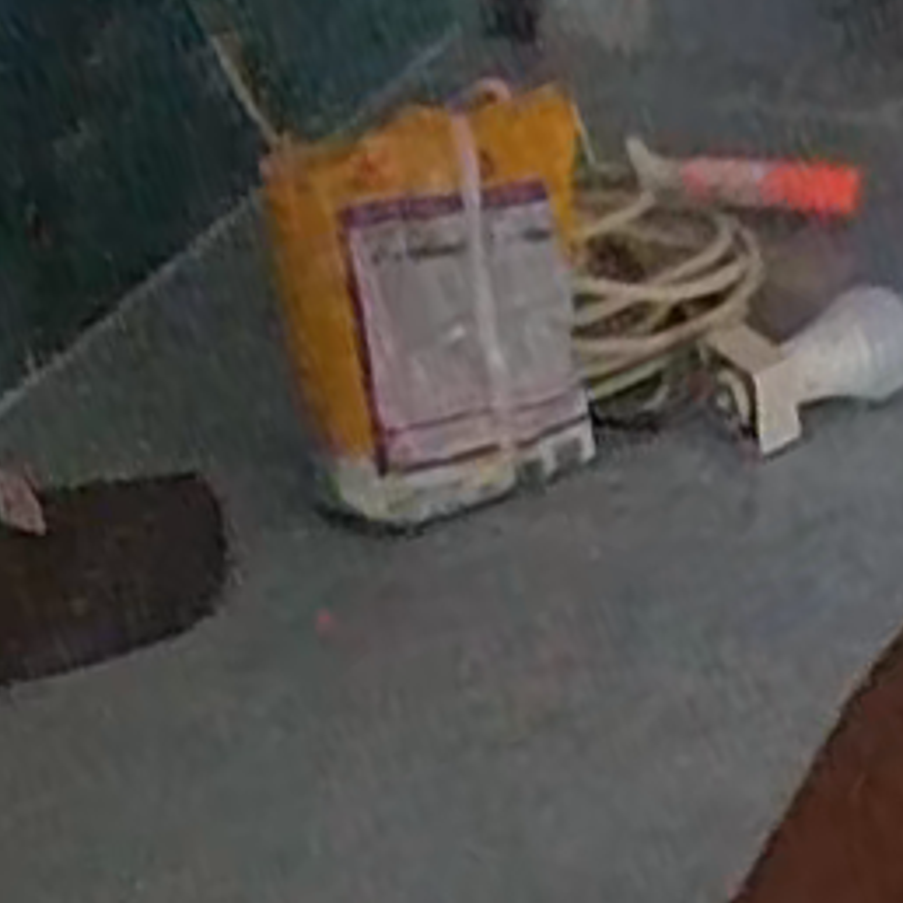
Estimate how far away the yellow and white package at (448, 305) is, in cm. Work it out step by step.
Opposite edges: (426, 104), (426, 523)
Physical size ≈ 22.2 cm
Size in pixels = 523 − 104 = 419 px
Focal length ≈ 2030 px
Depth = focal length × physical size / size in pixels = 2030 × 22.2 / 419 = 107.6 cm
